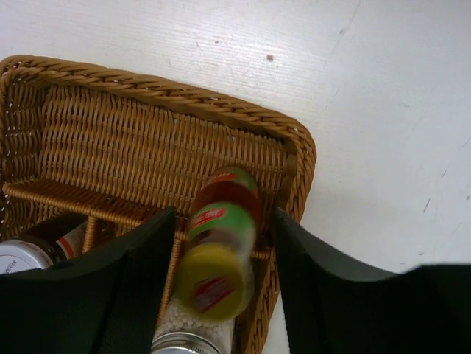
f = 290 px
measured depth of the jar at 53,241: 26cm
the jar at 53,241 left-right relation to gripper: left
